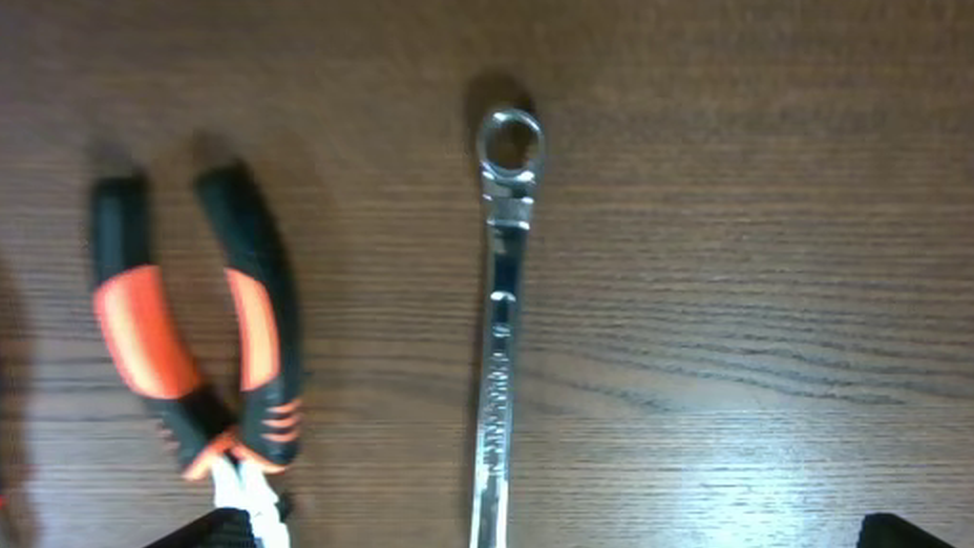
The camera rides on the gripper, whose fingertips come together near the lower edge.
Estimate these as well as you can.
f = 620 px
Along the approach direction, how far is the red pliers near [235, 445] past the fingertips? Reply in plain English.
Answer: 8.2 cm or so.
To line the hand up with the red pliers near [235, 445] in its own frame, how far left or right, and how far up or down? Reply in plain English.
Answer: Move the gripper 9.8 cm to the left and 4.3 cm down.
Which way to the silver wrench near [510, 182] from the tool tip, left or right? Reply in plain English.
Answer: From what I can see, left.
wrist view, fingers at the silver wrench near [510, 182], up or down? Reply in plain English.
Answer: Move up in the image.
